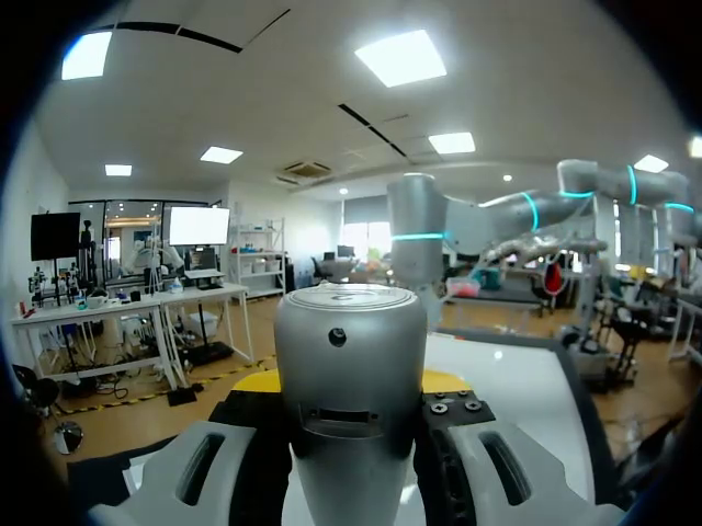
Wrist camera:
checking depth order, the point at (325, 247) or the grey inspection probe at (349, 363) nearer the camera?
Of the point at (325, 247) and the grey inspection probe at (349, 363), the one in front from the camera's view is the grey inspection probe at (349, 363).

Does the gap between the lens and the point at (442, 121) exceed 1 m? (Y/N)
Y

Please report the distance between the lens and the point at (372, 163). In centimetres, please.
Seen from the camera, the point at (372, 163) lies at a depth of 392.6 cm.

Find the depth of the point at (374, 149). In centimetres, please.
Relative to the camera, the point at (374, 149) sits at a depth of 327.4 cm.

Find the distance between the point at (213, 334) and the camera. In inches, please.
The range from the camera to the point at (213, 334) is 93.4 in.

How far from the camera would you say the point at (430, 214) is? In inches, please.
The distance between the lens and the point at (430, 214) is 14.6 in.

